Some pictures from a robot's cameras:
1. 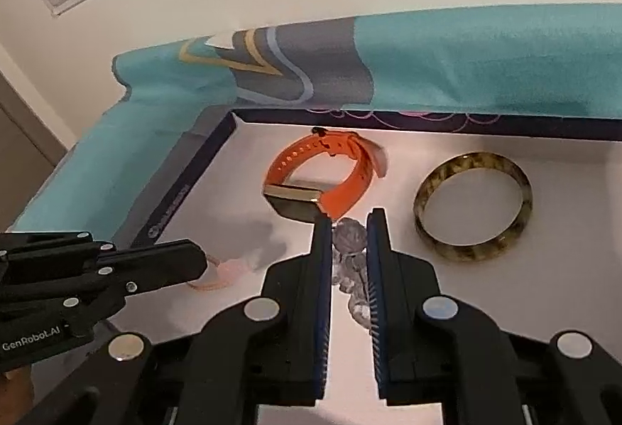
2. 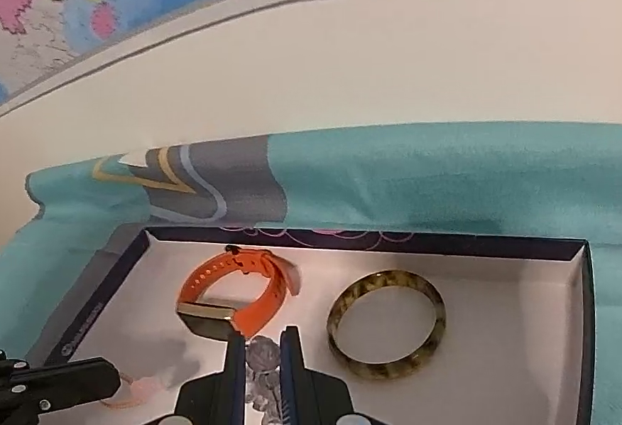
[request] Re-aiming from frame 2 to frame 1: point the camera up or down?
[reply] Down
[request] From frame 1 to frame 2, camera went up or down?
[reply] Up
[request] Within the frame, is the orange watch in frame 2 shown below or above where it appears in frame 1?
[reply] Below
